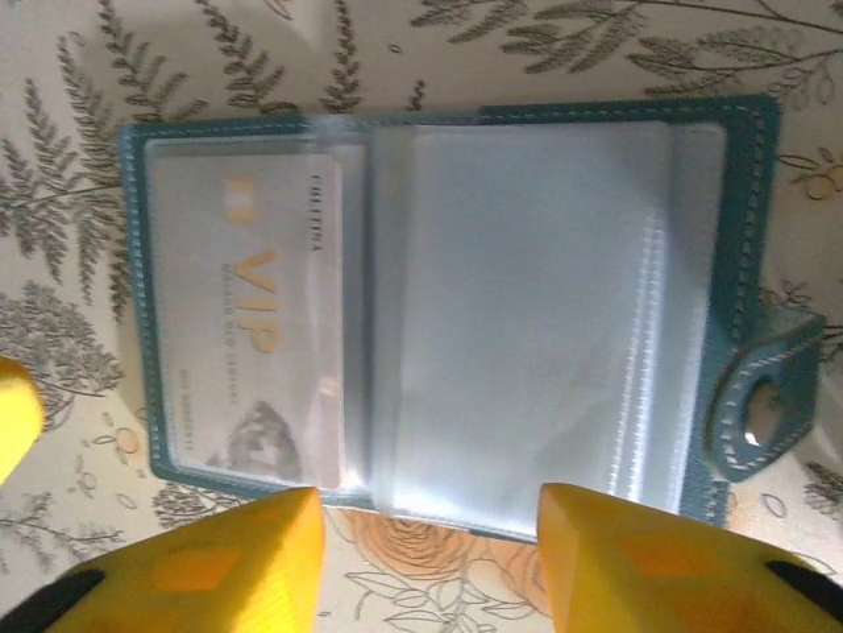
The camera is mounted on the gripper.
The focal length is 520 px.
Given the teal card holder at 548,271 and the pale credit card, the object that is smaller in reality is the pale credit card.
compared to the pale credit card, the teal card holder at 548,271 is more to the right in this shot.
